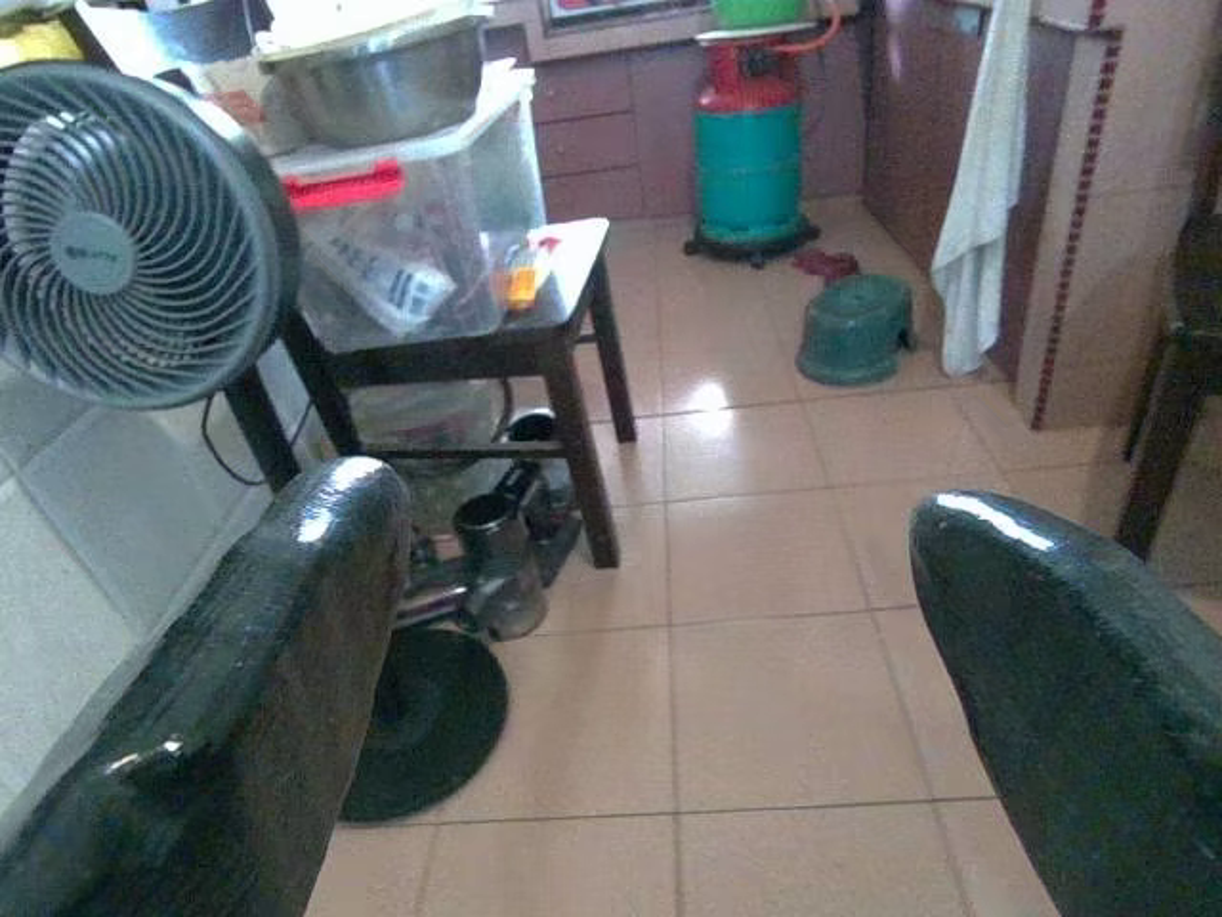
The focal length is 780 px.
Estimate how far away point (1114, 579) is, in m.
0.071
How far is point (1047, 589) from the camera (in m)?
0.073
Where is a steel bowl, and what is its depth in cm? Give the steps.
Pixel: (401, 81)
Edge pixels: (290, 108), (481, 62)
Span in the image = sqrt((481 - 290)**2 + (108 - 62)**2) = 196 px
True span ~ 22.6 cm
Depth = focal length * true span / span in the image = 780 * 22.6 / 196 = 89.9 cm
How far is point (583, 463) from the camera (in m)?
1.104
